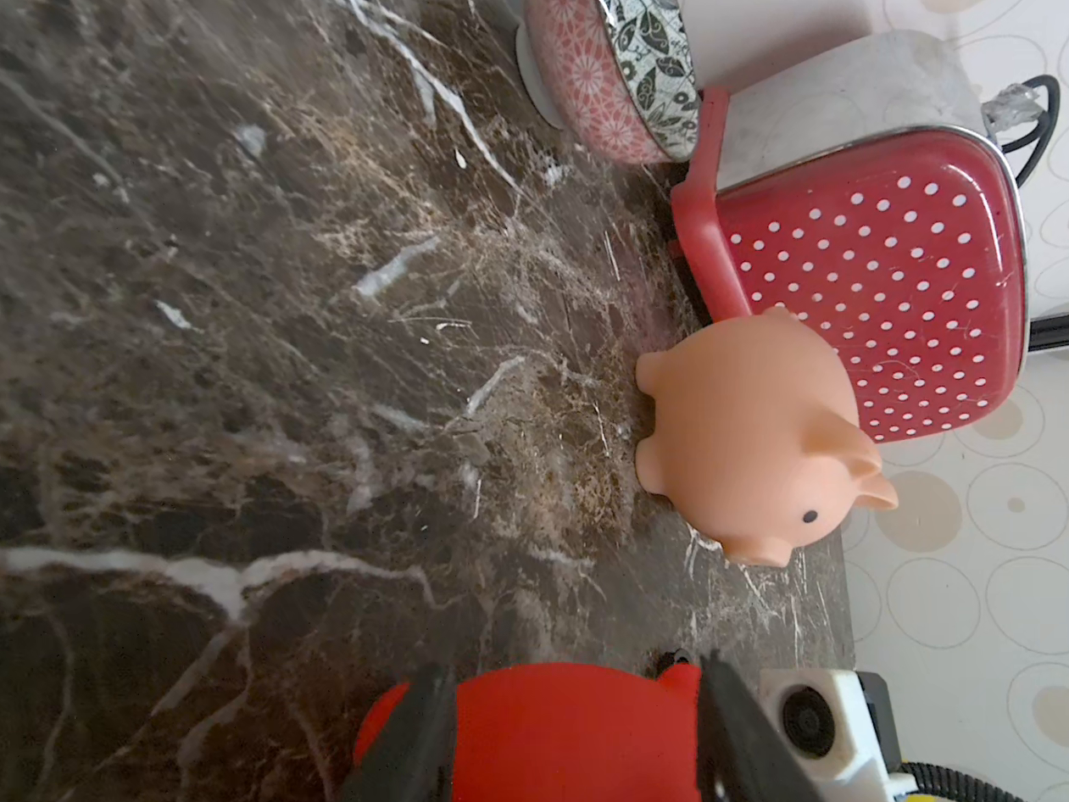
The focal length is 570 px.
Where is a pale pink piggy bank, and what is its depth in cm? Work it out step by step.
Pixel: (757, 452)
Endpoints: (647, 489), (855, 398)
Size in pixels = √((855 - 647)² + (489 - 398)²) = 227 px
True size ≈ 10.9 cm
Distance = focal length · true size / size in pixels = 570 · 10.9 / 227 = 27.4 cm
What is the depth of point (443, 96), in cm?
21.5
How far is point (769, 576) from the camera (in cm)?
46.8
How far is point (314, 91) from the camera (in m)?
0.166
